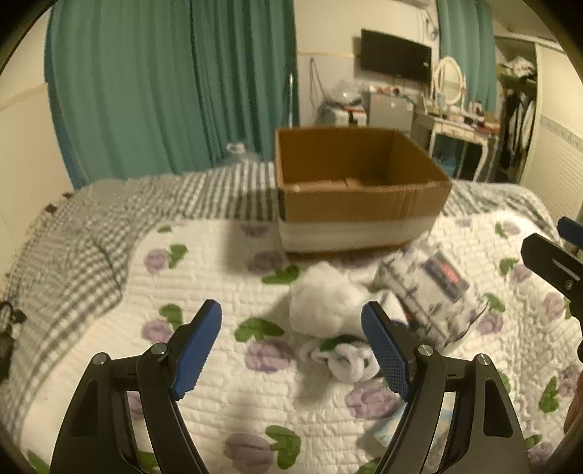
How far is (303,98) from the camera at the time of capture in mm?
1685

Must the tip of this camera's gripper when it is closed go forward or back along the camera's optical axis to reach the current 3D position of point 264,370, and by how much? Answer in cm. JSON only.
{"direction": "forward", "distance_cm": 6.4}

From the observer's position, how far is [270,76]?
1581 millimetres

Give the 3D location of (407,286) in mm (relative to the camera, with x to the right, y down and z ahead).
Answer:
(108, 37, 184)

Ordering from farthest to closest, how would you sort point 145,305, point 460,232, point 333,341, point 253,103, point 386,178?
1. point 253,103
2. point 386,178
3. point 460,232
4. point 145,305
5. point 333,341

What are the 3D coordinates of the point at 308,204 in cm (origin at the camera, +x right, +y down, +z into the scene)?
(1.8, -4.0, 21.6)

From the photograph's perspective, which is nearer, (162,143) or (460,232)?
(460,232)

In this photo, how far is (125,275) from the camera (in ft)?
0.883

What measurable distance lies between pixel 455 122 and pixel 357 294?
215.6cm

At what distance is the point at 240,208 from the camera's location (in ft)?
1.222

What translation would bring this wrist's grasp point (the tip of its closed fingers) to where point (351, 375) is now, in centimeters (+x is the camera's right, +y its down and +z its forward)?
(4.6, 6.3, 1.4)

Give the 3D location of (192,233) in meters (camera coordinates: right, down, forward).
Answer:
(-0.149, -0.018, 0.320)

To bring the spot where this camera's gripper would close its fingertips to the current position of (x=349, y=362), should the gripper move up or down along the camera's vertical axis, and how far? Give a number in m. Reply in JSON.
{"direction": "down", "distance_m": 0.055}

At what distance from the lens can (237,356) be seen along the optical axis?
0.667 feet

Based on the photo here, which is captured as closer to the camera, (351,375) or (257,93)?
(351,375)

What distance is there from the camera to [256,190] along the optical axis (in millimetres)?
408

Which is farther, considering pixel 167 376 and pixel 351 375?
pixel 351 375

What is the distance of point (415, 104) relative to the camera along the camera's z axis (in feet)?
5.115

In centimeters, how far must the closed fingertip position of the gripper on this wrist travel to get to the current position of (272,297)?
12.1

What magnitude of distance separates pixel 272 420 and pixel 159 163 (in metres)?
1.478

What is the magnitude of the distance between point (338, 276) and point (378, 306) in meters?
0.098

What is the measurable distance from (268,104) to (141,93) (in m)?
1.193

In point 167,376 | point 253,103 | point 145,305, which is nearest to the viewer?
point 167,376

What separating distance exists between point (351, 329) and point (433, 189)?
0.581ft

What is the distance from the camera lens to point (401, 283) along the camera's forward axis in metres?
0.187

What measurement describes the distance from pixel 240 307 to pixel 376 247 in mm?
181

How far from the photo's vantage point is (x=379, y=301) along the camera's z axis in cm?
17.2
